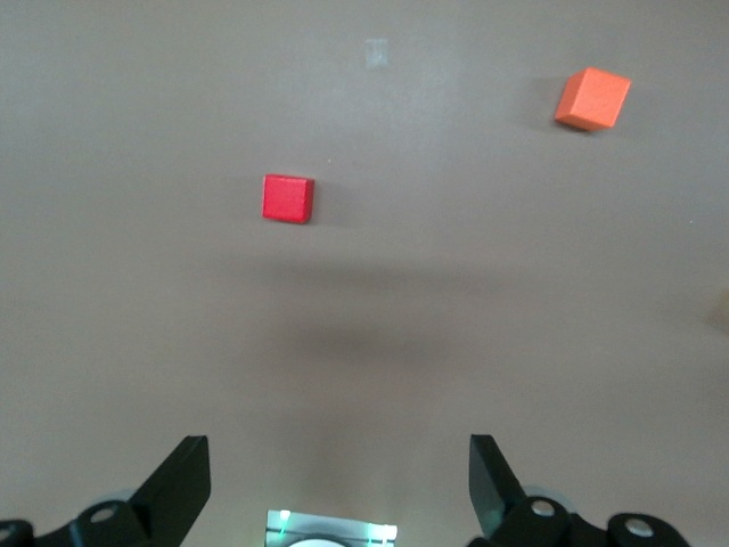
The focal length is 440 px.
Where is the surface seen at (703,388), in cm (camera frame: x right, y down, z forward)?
(45.0, 14.7, 58.7)

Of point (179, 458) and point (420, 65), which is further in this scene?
point (420, 65)

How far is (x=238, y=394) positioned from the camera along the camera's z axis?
2.023 ft

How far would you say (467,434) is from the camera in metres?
0.62

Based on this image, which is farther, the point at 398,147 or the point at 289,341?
the point at 289,341

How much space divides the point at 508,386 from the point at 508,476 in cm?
50.8

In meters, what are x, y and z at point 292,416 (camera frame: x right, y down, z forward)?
(-0.107, 0.195, 0.622)

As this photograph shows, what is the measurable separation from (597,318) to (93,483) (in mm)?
766

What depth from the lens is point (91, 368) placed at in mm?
615

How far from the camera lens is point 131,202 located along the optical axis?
1.815 feet

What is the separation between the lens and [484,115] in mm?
511

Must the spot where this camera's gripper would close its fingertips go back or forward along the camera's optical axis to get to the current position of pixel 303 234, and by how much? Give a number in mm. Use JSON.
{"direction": "forward", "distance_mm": 391}

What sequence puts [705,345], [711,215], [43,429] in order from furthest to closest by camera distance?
[43,429], [705,345], [711,215]

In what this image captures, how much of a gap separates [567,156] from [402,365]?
0.33 metres

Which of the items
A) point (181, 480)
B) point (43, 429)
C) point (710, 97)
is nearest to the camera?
point (181, 480)

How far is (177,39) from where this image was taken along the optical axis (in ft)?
1.65

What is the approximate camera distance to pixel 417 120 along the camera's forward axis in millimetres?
515

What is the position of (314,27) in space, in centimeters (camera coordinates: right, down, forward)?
(-6.0, -28.2, 49.4)

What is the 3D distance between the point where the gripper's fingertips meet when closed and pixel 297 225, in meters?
0.42

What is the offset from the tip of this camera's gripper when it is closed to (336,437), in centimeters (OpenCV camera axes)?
(-3.4, 16.3, 46.3)

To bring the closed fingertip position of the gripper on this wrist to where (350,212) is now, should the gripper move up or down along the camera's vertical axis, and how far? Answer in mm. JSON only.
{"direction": "up", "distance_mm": 144}

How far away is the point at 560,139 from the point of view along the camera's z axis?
51.4 centimetres

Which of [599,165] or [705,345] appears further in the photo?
[705,345]

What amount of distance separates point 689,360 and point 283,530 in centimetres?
62.9

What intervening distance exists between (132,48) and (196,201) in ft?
0.61

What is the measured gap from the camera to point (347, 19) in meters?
0.49

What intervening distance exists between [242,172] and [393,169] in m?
0.18
